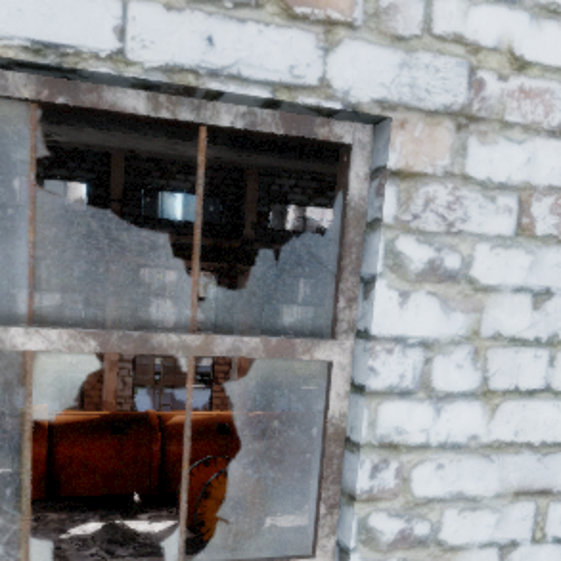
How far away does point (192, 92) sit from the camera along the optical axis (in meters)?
2.58

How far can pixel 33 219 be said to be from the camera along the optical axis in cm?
1922

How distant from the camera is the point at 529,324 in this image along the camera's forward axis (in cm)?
311

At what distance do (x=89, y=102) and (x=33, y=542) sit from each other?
12.6 meters

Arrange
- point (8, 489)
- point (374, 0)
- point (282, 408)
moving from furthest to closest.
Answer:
point (282, 408), point (8, 489), point (374, 0)

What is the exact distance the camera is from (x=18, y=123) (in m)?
3.07

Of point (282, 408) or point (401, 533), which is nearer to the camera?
point (401, 533)

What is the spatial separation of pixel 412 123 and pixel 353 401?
1.24 m

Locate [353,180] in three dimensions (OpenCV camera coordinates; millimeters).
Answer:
(311, -420, 2922)

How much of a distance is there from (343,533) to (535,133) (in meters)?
2.06

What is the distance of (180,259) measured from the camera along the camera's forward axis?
1998 cm

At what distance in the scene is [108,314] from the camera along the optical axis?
19242mm

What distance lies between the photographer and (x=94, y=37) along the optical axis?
2367mm

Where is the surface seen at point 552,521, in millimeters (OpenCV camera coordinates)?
(1408, 1274, 3191)

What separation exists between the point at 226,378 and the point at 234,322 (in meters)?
2.00

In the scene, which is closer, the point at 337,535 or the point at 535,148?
the point at 337,535

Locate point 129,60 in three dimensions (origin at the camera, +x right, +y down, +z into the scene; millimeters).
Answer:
(-578, -800, 2413)

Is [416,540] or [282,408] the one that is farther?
[282,408]

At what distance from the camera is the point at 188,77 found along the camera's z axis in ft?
8.19

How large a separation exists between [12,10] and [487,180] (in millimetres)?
2080

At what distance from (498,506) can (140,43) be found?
2.67 metres

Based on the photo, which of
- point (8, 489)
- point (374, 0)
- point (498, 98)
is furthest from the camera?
point (8, 489)

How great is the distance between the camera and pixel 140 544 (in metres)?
12.8
